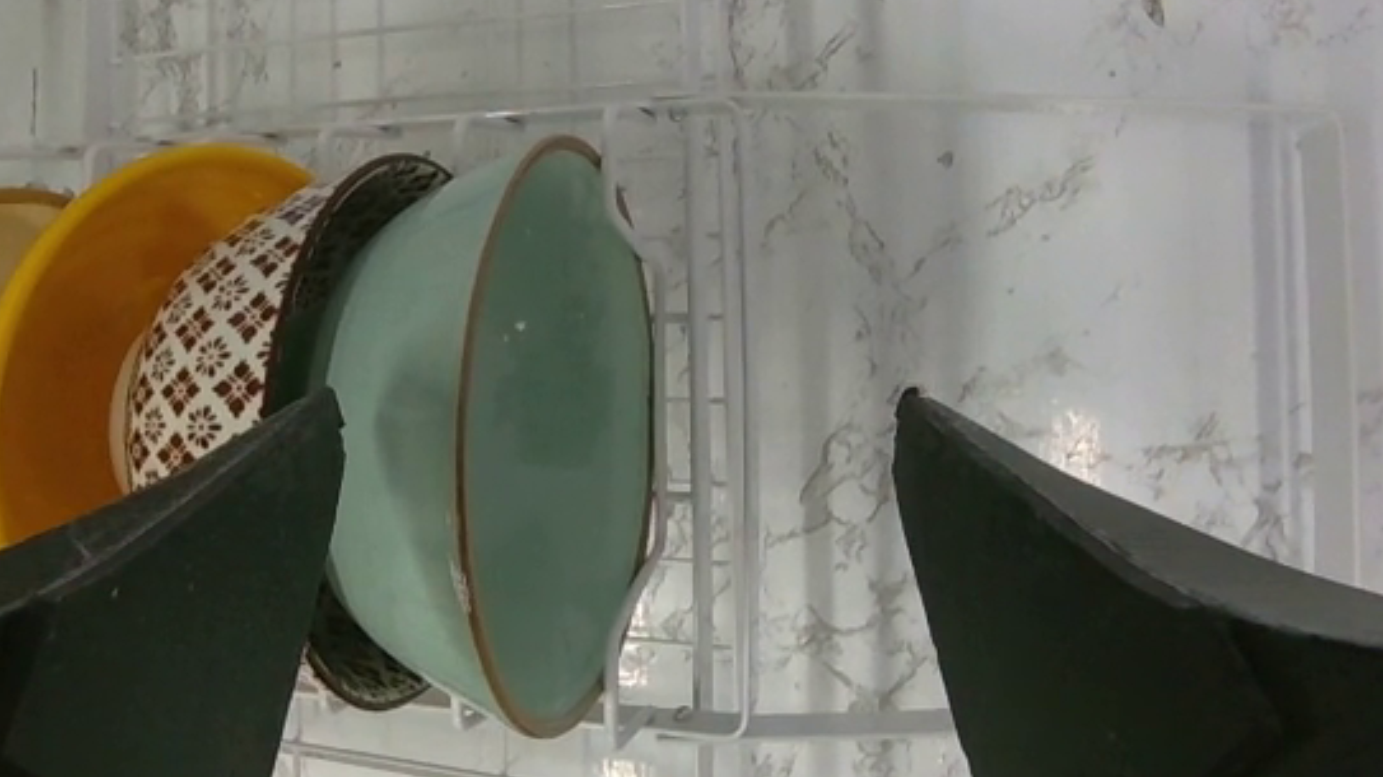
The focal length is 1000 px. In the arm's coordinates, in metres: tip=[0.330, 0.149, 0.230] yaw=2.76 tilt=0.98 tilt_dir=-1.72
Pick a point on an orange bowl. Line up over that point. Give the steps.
Orange bowl: at (85, 294)
Spot straight below the gripper: (819, 383)
Offset right in the picture ≈ -0.116 m
Offset up in the picture ≈ 0.023 m
Picture right, in the arm's axes = (cos(yaw), sin(yaw)) = (cos(2.76), sin(2.76)) = (-0.928, 0.372)
Picture up, in the arm's axes = (-sin(yaw), cos(yaw)) = (-0.372, -0.928)
Move = offset right × picture right + offset up × picture up = -0.116 × (-0.928, 0.372) + 0.023 × (-0.372, -0.928) = (0.099, -0.064) m
Goal = tip + move = (0.330, 0.149) + (0.099, -0.064) = (0.429, 0.085) m
Distance to move = √(0.099² + (-0.064)²) = 0.118 m
Lined up to begin with (within 0.02 m)? 0.118 ≥ 0.02, so no
